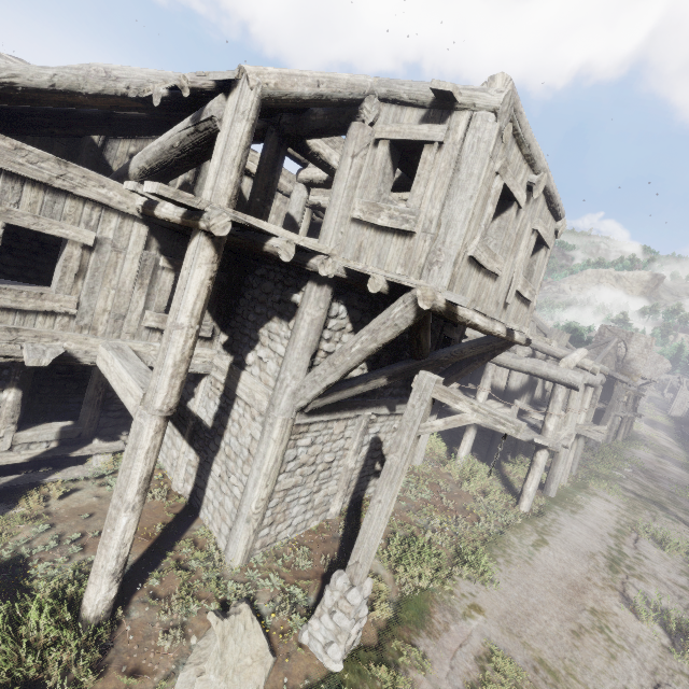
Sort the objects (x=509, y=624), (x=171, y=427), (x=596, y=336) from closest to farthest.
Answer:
(x=509, y=624) < (x=171, y=427) < (x=596, y=336)

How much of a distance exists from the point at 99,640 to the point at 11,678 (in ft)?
3.03

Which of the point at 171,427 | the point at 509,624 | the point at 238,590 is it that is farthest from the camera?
the point at 171,427

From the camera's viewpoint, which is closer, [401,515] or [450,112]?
[450,112]

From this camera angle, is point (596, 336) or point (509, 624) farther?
point (596, 336)

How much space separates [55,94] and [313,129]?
3949mm

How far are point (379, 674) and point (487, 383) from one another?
981 centimetres

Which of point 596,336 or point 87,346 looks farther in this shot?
point 596,336

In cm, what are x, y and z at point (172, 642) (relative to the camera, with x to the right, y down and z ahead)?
(-261, 452, 523)

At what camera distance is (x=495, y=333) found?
6.74 m

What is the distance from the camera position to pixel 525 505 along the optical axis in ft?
37.7

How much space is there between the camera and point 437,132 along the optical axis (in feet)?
16.2

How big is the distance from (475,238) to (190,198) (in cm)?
392

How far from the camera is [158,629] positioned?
17.6ft

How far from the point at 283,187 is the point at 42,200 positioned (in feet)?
28.7

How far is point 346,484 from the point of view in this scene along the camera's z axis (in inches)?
334

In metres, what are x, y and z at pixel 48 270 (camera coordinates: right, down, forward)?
(-7.78, -1.94, 9.07)

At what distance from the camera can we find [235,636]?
5.16 meters

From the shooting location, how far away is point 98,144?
874 cm

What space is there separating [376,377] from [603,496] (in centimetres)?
1384

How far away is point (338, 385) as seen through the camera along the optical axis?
260 inches

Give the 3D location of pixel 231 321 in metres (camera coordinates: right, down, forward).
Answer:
(-2.52, -0.52, 7.71)

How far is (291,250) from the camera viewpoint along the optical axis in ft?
16.6
